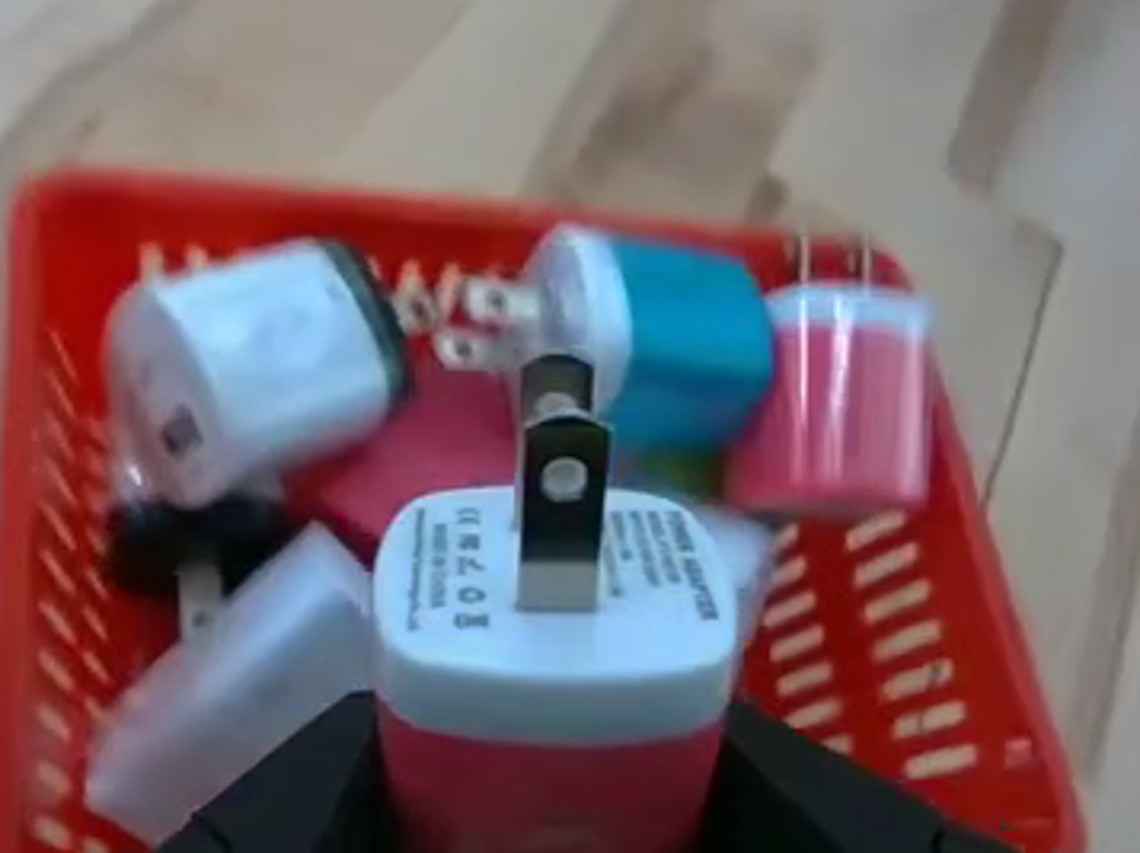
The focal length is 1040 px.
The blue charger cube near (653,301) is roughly 3.9 cm across.
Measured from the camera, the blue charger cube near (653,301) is 15.5 cm away.
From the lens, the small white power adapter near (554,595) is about 8.2 cm away.
